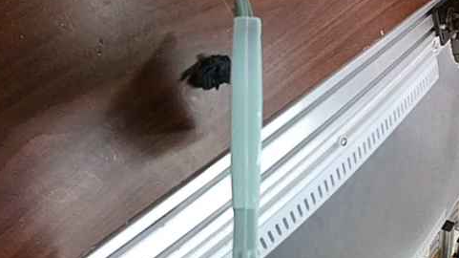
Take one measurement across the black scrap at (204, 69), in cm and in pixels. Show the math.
Actual span ≈ 3.0 cm
Edges: (204, 54), (204, 90)
Apparent span = 90 - 54 = 36 px
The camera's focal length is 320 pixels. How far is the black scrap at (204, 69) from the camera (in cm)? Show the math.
Depth = focal length · actual span / apparent span = 320 · 3.0 / 36 = 26.7 cm
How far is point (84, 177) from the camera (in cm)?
21.8
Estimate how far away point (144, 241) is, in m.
0.253
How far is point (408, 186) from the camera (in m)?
0.480
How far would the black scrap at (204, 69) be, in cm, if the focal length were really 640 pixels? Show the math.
Depth = focal length · actual span / apparent span = 640 · 3.0 / 36 = 53.3 cm
